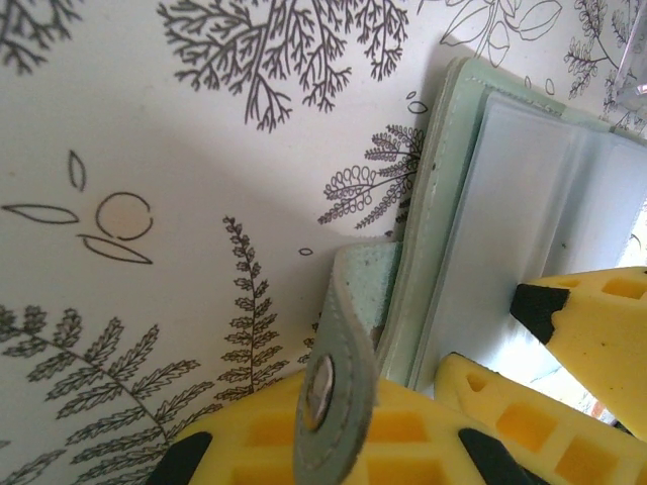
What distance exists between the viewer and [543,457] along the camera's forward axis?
0.08 meters

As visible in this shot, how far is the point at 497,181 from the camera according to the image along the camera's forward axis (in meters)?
0.11

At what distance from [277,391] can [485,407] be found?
0.162 feet

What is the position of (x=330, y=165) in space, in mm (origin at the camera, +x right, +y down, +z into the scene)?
(1, -15, 75)

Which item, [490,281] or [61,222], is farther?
[490,281]

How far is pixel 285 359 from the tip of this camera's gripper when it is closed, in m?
0.02

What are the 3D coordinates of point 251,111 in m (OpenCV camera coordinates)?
(-0.012, -0.021, 0.063)

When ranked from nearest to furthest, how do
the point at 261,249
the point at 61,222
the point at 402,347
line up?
the point at 61,222
the point at 261,249
the point at 402,347

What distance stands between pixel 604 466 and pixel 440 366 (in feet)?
0.15

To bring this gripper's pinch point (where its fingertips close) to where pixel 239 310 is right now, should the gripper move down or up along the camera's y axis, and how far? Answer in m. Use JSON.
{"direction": "up", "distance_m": 0.022}

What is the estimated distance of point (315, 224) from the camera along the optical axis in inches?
3.06

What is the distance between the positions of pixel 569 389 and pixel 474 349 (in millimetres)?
145

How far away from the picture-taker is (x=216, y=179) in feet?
0.20

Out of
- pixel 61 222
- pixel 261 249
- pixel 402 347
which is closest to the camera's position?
pixel 61 222

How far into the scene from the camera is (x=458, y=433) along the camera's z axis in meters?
0.06

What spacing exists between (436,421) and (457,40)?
78 millimetres

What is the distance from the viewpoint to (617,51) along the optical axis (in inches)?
5.29

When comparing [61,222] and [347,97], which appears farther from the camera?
[347,97]

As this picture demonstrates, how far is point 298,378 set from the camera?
0.277ft

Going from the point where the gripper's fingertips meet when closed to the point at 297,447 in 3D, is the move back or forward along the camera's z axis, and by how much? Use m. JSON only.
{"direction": "back", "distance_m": 0.035}

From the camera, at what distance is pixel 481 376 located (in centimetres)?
9.9

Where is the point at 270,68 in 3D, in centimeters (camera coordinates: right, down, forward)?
(-0.9, -2.8, 6.2)

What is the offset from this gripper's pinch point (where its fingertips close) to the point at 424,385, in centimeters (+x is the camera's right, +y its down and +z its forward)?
(2.6, 0.7, 1.9)

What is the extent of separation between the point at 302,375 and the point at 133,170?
0.178 ft

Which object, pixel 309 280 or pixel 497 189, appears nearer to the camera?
pixel 309 280

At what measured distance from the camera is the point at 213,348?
0.07 metres

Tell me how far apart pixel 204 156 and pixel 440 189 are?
0.184 feet
